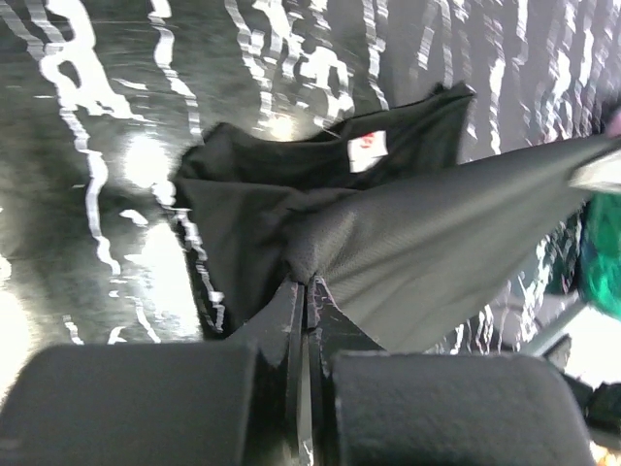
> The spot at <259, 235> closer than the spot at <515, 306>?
Yes.
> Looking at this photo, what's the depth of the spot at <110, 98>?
17.1 cm.
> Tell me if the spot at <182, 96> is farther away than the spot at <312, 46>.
No.
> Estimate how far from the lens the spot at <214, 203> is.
20.8 cm.
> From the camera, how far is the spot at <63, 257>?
17.6 cm.
